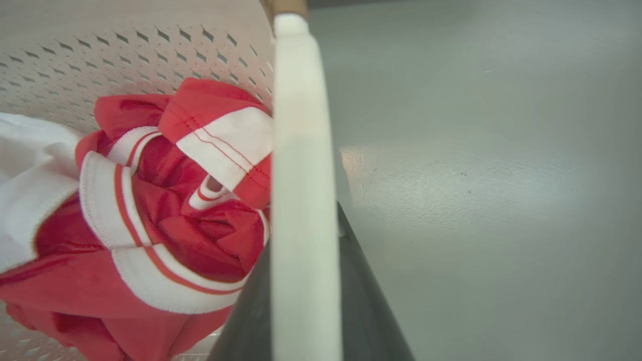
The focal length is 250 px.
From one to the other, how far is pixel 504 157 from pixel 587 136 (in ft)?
0.200

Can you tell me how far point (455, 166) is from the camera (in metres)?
0.192

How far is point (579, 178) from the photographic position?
0.173 meters

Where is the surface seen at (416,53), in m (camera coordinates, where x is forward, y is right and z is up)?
(0.204, 0.080, 0.122)

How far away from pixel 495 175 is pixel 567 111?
7.2 centimetres

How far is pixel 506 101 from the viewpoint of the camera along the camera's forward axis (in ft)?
0.615

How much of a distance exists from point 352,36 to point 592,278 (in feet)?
0.879

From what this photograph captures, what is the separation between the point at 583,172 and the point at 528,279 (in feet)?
0.290

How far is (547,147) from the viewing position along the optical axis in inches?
7.06

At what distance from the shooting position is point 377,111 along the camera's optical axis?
0.205 m

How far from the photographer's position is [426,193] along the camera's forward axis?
19.1 centimetres

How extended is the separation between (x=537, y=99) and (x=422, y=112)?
86 millimetres

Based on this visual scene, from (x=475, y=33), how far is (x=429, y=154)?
0.108 metres

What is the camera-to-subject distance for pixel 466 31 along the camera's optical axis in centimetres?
19.7

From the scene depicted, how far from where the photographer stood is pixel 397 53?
207mm

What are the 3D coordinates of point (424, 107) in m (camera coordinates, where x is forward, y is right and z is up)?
(0.200, 0.084, 0.075)

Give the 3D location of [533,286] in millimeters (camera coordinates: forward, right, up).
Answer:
(176, 157, -64)

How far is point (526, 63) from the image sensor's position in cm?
18.6
